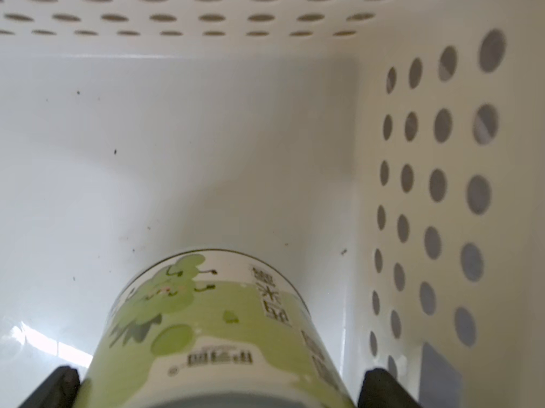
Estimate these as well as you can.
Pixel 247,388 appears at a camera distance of 6.3 cm.
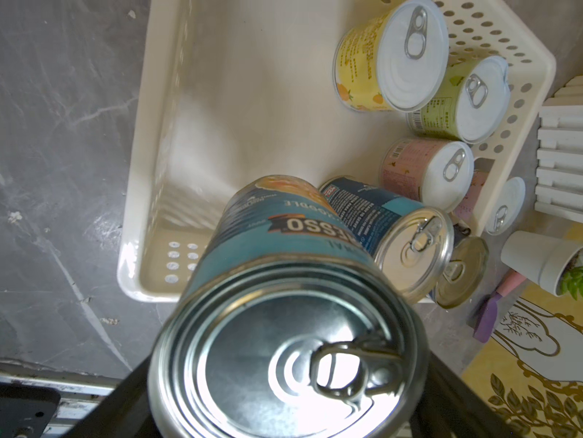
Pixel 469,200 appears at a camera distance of 28.9 cm.
